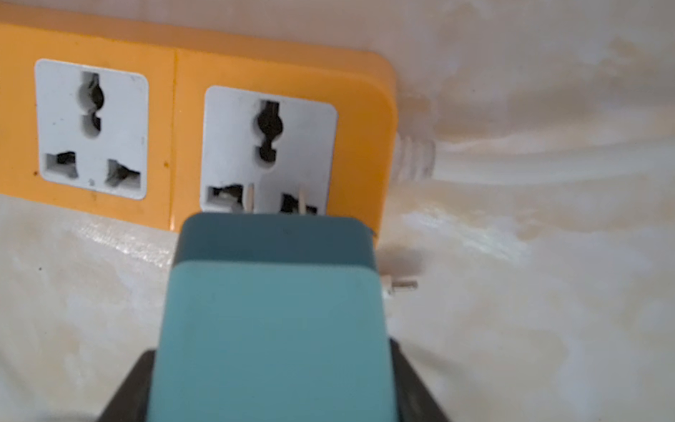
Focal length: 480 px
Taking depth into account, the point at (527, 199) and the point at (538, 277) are 0.024 metres apart.
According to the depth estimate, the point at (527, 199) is 0.150 metres from the camera.
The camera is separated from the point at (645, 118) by 0.138 metres.
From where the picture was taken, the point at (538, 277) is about 0.160 metres away.
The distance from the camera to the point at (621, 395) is 0.173 metres.
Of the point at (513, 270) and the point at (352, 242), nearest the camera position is the point at (352, 242).
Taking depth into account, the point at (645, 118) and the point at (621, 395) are 0.082 metres apart.
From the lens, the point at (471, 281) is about 0.162 metres away.
